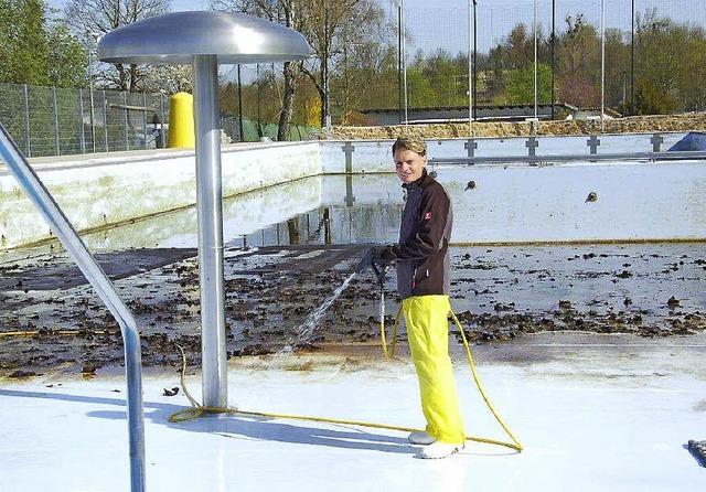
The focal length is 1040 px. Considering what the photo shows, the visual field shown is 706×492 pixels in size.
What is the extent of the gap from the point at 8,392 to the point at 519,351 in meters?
3.36

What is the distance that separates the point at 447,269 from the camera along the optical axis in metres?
4.69

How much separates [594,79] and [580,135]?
33795 mm

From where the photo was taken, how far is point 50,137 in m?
29.5

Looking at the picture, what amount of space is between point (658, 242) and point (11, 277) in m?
9.14

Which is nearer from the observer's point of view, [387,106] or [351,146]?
[351,146]

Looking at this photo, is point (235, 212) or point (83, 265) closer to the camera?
point (83, 265)

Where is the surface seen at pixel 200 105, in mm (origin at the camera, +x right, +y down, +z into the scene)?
(-768, -707, 5207)

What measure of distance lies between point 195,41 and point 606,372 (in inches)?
128

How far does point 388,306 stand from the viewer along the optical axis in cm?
988

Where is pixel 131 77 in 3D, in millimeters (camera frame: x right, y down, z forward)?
(-11029, -8388, 51656)

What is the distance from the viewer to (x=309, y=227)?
63.9ft

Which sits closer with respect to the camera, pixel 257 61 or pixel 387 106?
pixel 257 61

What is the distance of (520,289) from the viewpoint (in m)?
10.7

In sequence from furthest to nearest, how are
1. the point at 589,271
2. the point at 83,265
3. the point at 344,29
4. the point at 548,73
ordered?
the point at 548,73, the point at 344,29, the point at 589,271, the point at 83,265

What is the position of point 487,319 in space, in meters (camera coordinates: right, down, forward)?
(1.13, 0.62, 8.70)

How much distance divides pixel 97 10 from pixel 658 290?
44068 millimetres

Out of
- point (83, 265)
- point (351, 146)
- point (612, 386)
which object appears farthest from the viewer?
point (351, 146)

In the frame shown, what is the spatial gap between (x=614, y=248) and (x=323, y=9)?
132ft

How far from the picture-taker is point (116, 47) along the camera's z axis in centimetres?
497

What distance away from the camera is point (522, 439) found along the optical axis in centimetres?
495

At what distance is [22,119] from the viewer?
2777 centimetres

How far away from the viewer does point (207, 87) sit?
17.1 ft
